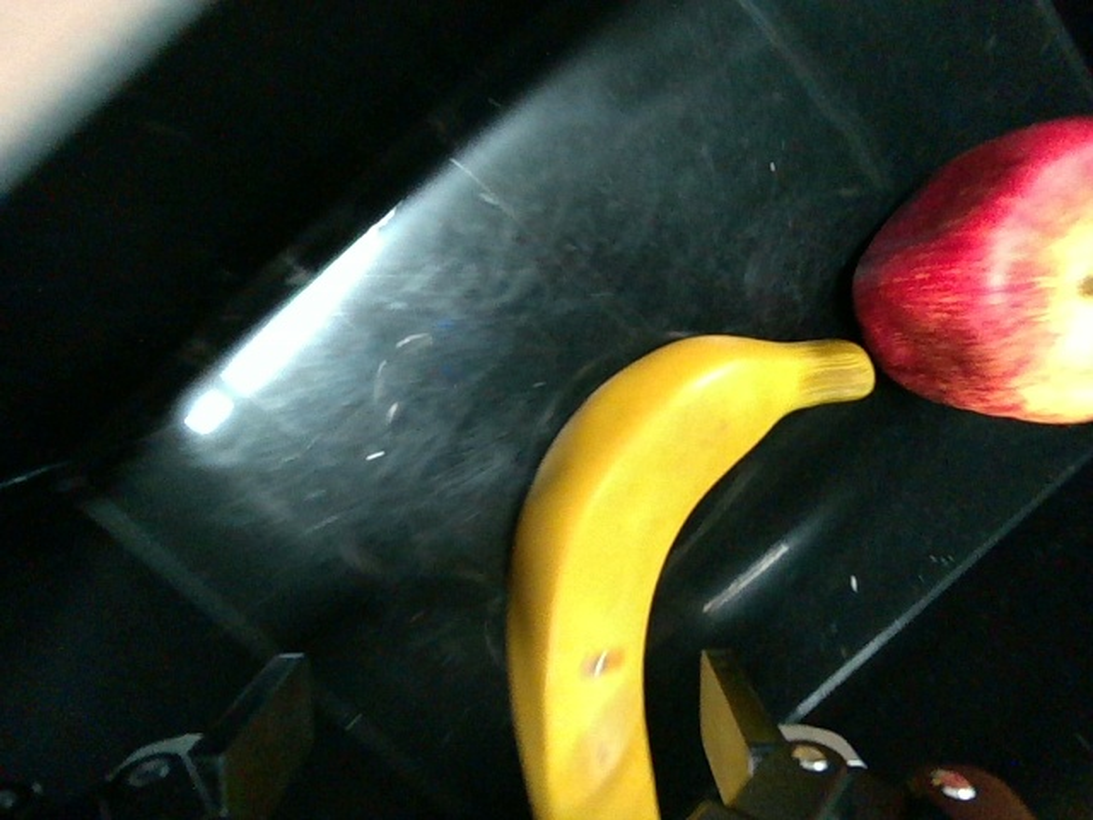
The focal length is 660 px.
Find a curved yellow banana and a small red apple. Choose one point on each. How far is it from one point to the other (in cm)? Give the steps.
Curved yellow banana: pixel (617, 487), depth ≈ 16.6 cm
Small red apple: pixel (974, 282), depth ≈ 15.2 cm
Difference in the image plane ≈ 9.5 cm
Depth difference = 16.6 − 15.2 = 1.4 cm
Total distance = √(difference in the image plane² + depth difference²) = √(9.5² + 1.4²) = 9.6 cm
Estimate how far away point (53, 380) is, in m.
0.136
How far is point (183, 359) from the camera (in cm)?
17.6
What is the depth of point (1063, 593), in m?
0.197
